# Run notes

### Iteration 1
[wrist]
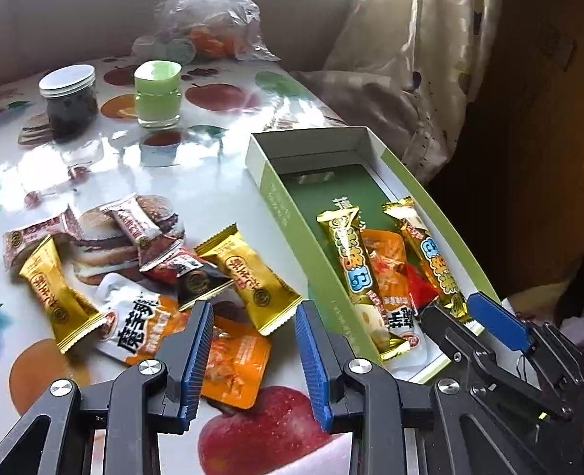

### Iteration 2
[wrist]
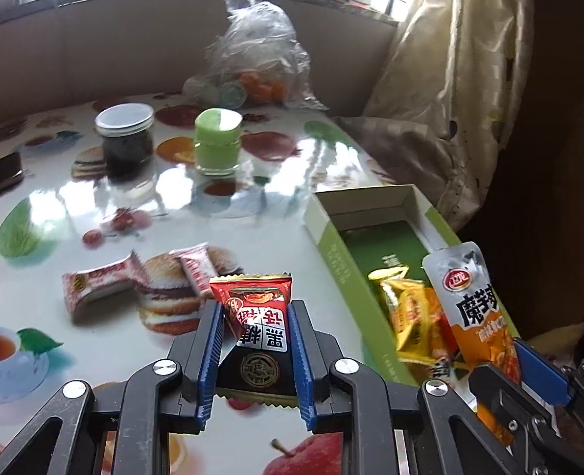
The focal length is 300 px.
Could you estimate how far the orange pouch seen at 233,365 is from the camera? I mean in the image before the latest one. 6.7 in from the camera.
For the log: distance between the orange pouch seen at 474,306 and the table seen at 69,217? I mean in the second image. Best guess: 13.5 in.
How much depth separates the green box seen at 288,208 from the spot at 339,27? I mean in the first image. 15.8 in more distance.
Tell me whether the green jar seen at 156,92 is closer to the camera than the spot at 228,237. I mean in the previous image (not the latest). no
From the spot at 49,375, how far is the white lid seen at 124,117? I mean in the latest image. The distance is about 10.9 in.
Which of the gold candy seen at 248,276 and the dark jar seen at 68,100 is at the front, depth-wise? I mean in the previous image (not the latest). It looks like the gold candy is nearer.
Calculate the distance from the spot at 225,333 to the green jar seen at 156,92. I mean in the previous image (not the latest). Roughly 9.7 in.
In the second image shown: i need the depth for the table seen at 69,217 Maybe 9.6 in.
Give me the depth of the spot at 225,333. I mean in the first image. I'd say 7.2 in.
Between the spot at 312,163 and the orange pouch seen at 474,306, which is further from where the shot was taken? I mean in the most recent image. The more distant is the spot at 312,163.
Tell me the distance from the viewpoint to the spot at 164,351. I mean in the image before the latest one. That's 3.3 in.
